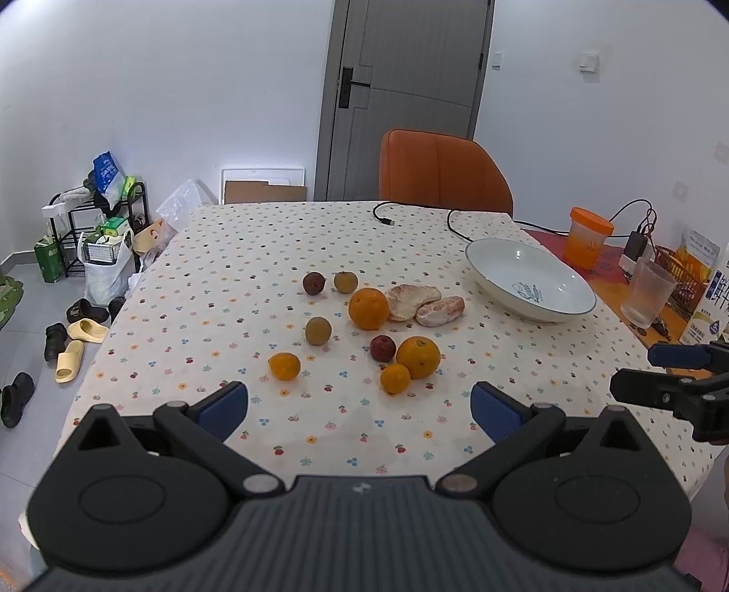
camera proximity the spot at pixel (112, 283) vs the cream tablecloth near (254, 237) - The cream tablecloth near (254, 237)
camera proximity the spot at pixel (461, 53) vs the spot at pixel (338, 406) - The spot at pixel (338, 406)
camera proximity the spot at pixel (342, 130) vs the spot at pixel (623, 238) - The spot at pixel (623, 238)
camera proximity the spot at pixel (544, 97) vs the spot at pixel (95, 149) - The spot at pixel (544, 97)
spatial distance the cream tablecloth near (254, 237) to the spot at pixel (338, 406) - 0.34 meters
Distance (the spot at pixel (623, 238), the spot at pixel (112, 283)) - 2.18 meters
